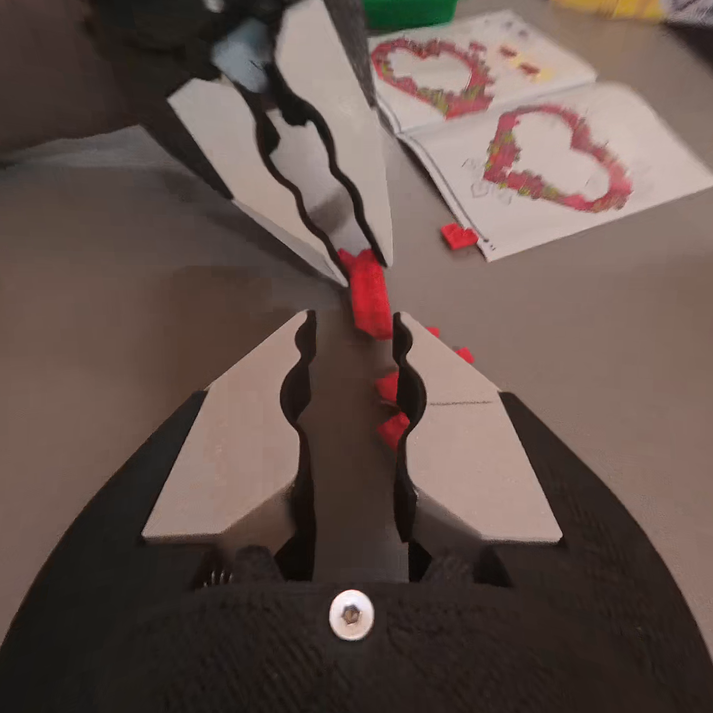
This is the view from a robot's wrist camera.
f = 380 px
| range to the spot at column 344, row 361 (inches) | 7.3 |
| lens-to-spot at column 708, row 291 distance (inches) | 8.0 |
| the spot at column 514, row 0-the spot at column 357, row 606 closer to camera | spot at column 357, row 606 |
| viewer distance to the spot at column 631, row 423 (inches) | 6.7 |
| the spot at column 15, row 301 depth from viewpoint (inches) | 8.0 |
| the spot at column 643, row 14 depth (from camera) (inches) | 13.2 |
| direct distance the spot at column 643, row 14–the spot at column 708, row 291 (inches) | 12.1 |
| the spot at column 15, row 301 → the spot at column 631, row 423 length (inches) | 12.3 |
